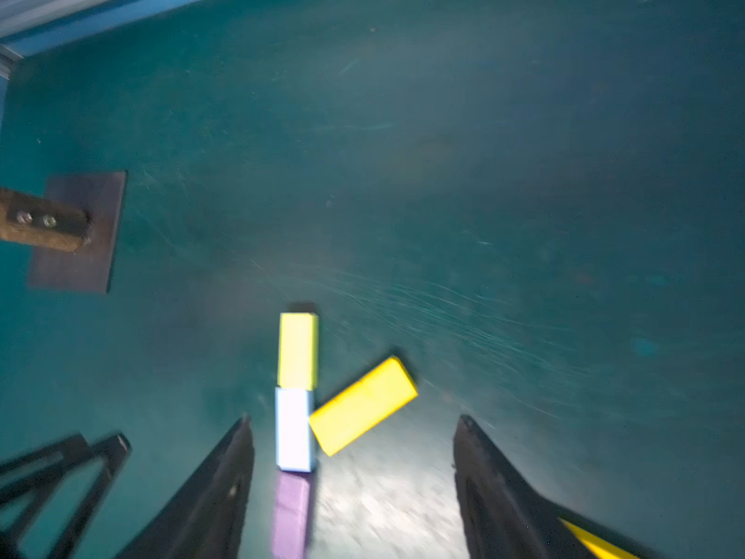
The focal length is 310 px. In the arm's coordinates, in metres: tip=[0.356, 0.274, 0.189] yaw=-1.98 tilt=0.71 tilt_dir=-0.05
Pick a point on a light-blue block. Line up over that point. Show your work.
Light-blue block: pixel (295, 441)
Where the gripper would land: (407, 376)
Error right in the image ~ -0.097 m
Error up in the image ~ -0.054 m
Image right, in the arm's axes = (cos(yaw), sin(yaw)) = (cos(-1.98), sin(-1.98)) = (-0.398, -0.917)
Image up, in the arm's axes = (-sin(yaw), cos(yaw)) = (0.917, -0.398)
Move = error right * image right + error up * image up = -0.097 * (-0.398, -0.917) + (-0.054) * (0.917, -0.398) = (-0.011, 0.110) m
Target = tip + move = (0.356, 0.274) + (-0.011, 0.110) = (0.345, 0.384) m
Distance to move = sqrt((-0.011)**2 + 0.110**2) = 0.111 m
Lined up to begin with (within 0.02 m)? 0.111 >= 0.02, so no
